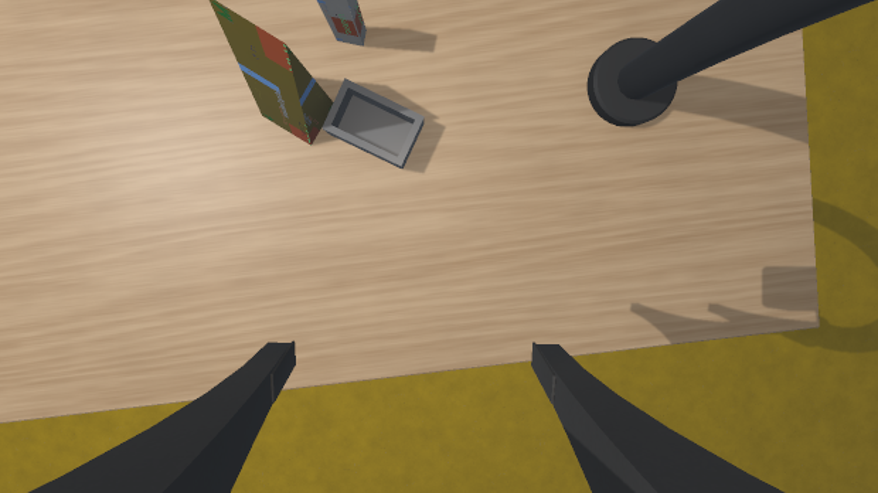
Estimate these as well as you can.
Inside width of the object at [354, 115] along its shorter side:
4 cm
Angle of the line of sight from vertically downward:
5°
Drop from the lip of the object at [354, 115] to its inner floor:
3 cm
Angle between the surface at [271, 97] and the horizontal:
73°
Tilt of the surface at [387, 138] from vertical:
90°
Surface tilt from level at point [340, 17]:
90°
